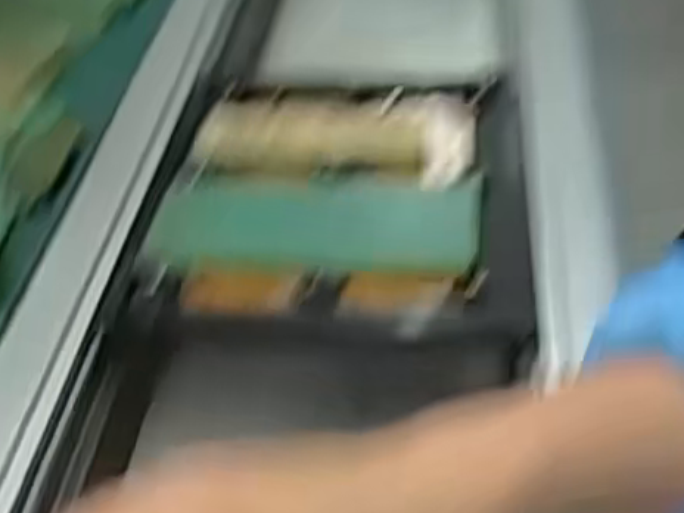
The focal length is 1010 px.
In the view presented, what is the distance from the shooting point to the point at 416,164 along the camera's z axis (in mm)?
631

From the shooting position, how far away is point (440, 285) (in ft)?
1.752

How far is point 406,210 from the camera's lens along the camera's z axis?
60.9 centimetres

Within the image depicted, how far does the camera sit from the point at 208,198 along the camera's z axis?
59.1 centimetres

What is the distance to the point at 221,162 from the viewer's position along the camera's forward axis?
655 mm

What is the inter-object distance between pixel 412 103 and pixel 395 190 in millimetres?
90

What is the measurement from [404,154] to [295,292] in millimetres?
136

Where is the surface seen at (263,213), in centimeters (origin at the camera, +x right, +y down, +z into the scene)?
(-4.6, -2.5, 59.9)

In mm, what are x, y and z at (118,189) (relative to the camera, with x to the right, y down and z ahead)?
(-137, -40, 626)

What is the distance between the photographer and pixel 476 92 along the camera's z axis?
2.259 ft

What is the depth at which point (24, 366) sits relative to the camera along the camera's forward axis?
1.906 feet

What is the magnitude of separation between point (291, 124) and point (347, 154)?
0.048 m

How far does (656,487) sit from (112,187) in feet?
1.348

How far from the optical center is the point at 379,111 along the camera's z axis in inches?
26.58

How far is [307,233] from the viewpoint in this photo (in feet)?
1.990

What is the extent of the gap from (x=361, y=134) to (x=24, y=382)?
25.2 cm

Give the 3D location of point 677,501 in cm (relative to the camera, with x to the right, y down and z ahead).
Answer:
(10.6, 7.8, 31.2)
